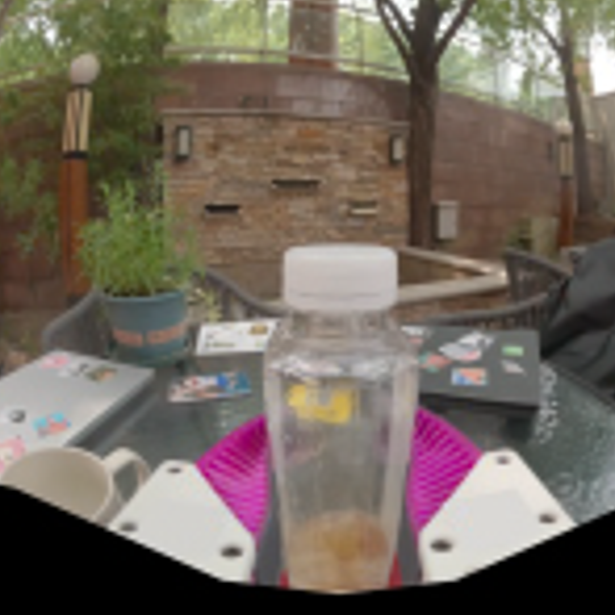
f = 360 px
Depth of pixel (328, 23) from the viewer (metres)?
2.83

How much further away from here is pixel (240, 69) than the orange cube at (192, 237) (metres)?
Not in this picture.

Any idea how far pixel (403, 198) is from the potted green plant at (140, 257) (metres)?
3.23

